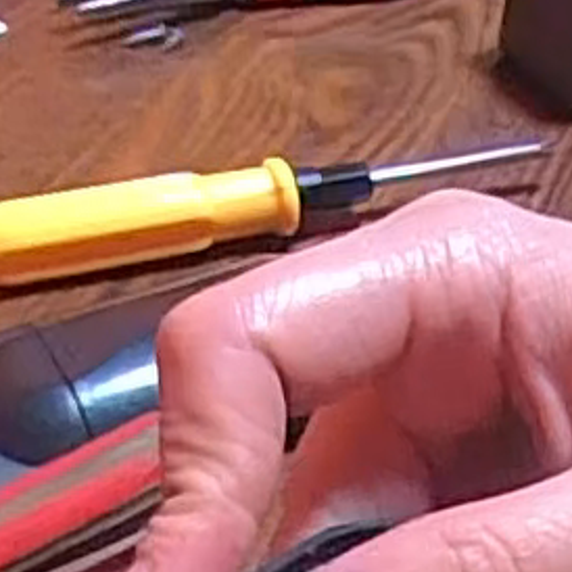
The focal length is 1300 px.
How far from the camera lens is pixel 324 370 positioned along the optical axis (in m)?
0.158

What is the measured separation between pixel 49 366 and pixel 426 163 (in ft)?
0.439

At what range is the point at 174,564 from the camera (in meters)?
0.147

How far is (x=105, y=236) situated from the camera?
1.063 ft

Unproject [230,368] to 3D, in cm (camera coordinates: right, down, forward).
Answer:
(-0.6, 1.0, 15.3)

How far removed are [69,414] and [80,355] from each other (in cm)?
1.6

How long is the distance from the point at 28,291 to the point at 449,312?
7.18 inches

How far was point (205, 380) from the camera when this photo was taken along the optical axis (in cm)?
15.3

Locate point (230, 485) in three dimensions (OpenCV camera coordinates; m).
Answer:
(-0.006, 0.023, 0.150)

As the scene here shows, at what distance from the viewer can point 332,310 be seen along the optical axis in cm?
15.8

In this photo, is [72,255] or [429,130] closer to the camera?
[72,255]

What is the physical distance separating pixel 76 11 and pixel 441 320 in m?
0.297

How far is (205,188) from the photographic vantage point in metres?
0.333

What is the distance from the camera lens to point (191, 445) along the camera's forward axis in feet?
0.500

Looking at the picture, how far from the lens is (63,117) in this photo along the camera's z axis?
38.6 cm

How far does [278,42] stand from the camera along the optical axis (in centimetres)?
44.2

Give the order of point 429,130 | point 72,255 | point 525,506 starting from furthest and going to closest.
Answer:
point 429,130
point 72,255
point 525,506

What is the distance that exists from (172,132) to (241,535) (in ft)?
0.840

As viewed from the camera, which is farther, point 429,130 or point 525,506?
point 429,130

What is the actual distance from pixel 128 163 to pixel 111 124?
16 mm

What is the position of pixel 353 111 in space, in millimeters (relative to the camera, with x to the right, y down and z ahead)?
(22, -55, 410)

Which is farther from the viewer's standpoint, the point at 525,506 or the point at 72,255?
the point at 72,255

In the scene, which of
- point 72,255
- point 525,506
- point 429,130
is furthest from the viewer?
point 429,130
